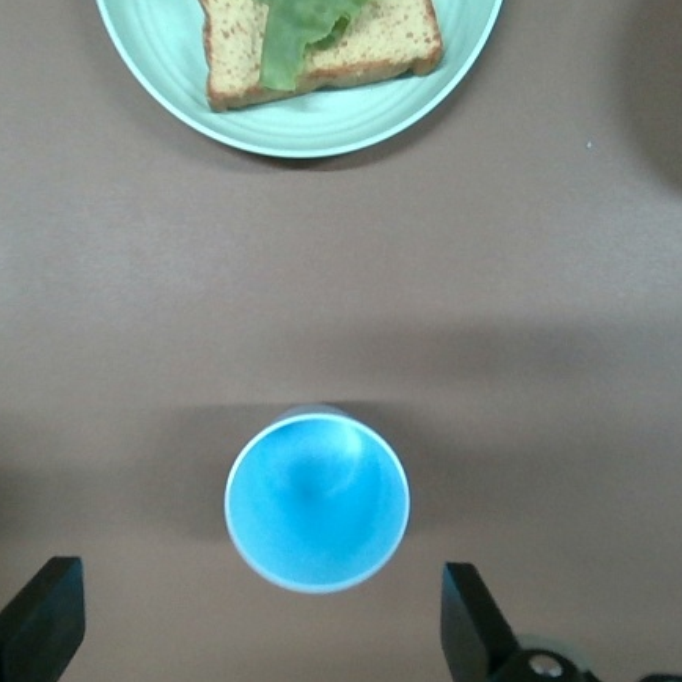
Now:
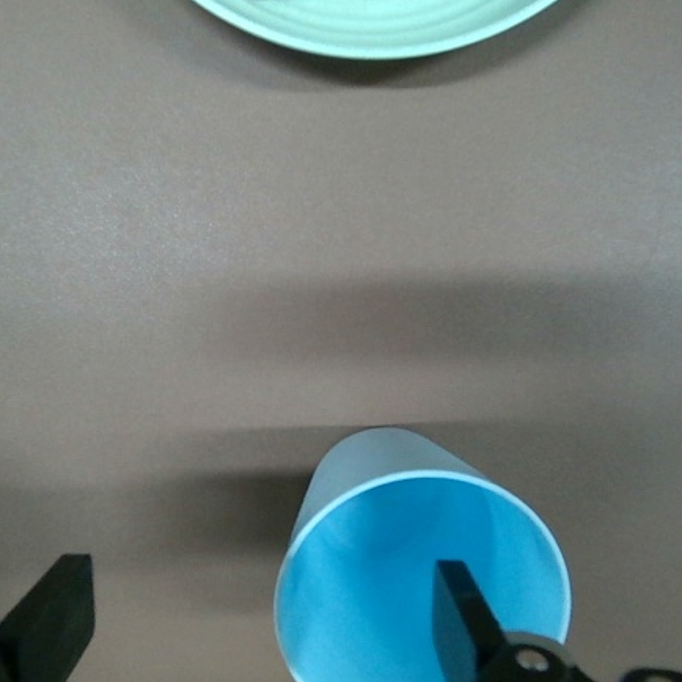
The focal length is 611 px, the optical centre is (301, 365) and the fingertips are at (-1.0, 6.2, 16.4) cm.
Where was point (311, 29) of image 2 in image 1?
[260, 134]
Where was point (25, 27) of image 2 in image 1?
[69, 129]
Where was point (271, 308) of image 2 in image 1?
[234, 320]
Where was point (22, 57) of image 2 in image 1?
[66, 148]
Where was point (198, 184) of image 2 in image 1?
[185, 235]
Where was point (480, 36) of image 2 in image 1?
[372, 141]
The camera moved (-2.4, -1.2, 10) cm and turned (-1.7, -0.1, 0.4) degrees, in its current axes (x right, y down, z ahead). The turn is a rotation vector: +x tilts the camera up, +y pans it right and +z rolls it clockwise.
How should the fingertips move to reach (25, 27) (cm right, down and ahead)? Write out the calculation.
In image 1: (69, 129)
Lens distortion: small
Without the rotation = (69, 129) rotated by (1.7, 0.1, -0.4) degrees = (66, 110)
Parallax in y = 110 - 27 = 83 px
Pixels from centre = 110 - 365 = -255 px
Depth = (focal length * move down - pixels from centre * move ahead) / parallax = (611 * (-1.2) - (-255) * 10) / 83 = (-733.2 - (-2550)) / 83 = 1816.8 / 83 = 21.9 cm
Right of the camera ≈ -10.0 cm
Down from the camera ≈ -12.3 cm
From the fingertips = (right, down, depth) - fingertips = (-10.0, -12.3, 21.9) - (-1.0, 6.2, 16.4) = (-9.0, -18.5, 5.5) cm
If I closed now, would that point be between the fingertips? no
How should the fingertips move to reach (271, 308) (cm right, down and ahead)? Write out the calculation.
In image 1: (234, 320)
Lens distortion: small
Without the rotation = (234, 320) rotated by (1.7, 0.1, -0.4) degrees = (235, 302)
Parallax in x = 235 - 271 = -36 px
Pixels from centre = 235 - 301 = -66 px
Depth = (focal length * move right - pixels from centre * move ahead) / parallax = (611 * (-2.4) - (-66) * 10) / (-36) = (-1466.4 - (-660)) / (-36) = -806.4 / (-36) = 22.4 cm
Right of the camera = (x - centre x) * depth / focal length = (271 - 301) * 22.4 / 611 = -1.1 cm
Down from the camera = (y - centre y) * depth / focal length = (308 - 365) * 22.4 / 611 = -2.1 cm
From the fingertips = (right, down, depth) - fingertips = (-1.1, -2.1, 22.4) - (-1.0, 6.2, 16.4) = (-0.1, -8.3, 6.0) cm
If I closed now, would that point be between the fingertips? no
